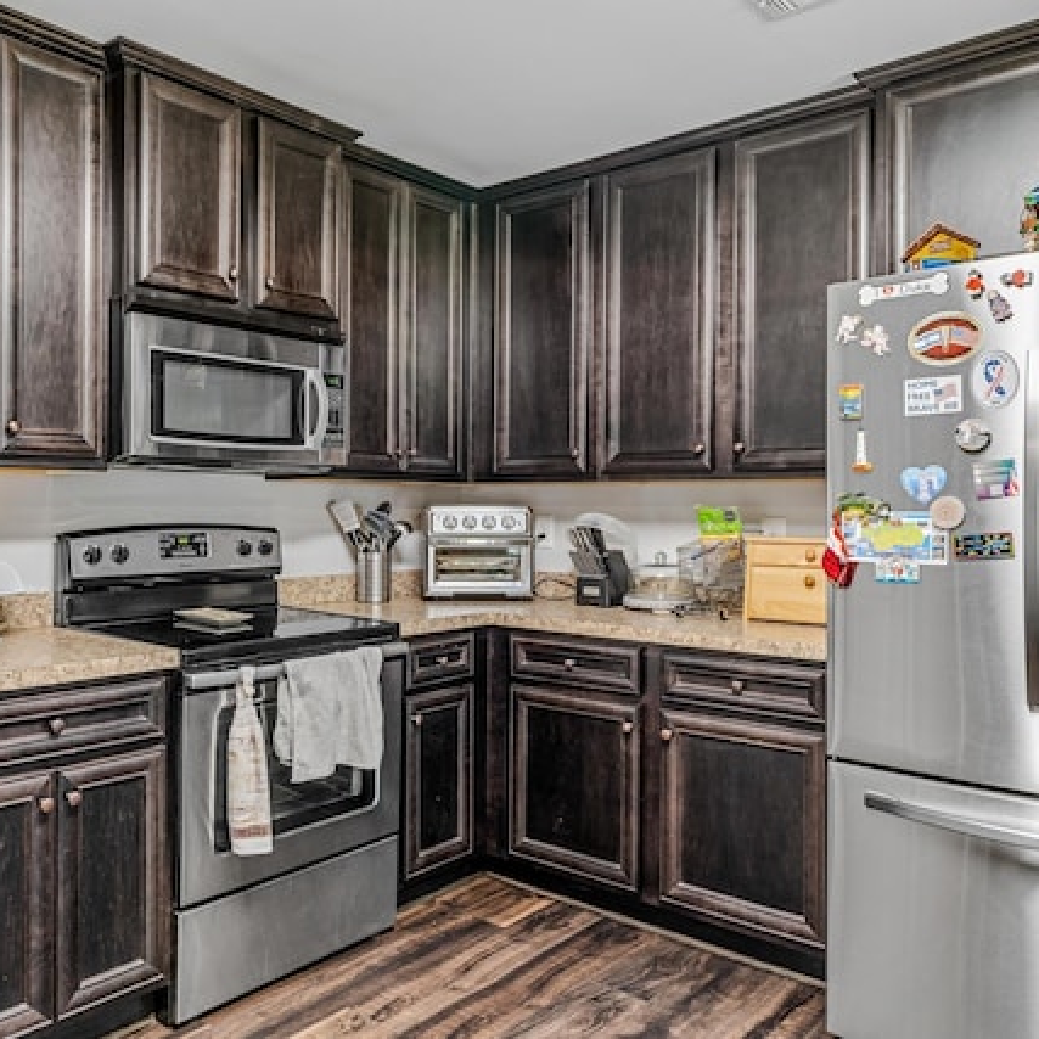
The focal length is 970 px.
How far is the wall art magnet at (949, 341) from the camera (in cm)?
209.6
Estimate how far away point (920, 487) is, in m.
2.119
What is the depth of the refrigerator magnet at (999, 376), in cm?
202.9
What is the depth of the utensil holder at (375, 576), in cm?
352.3
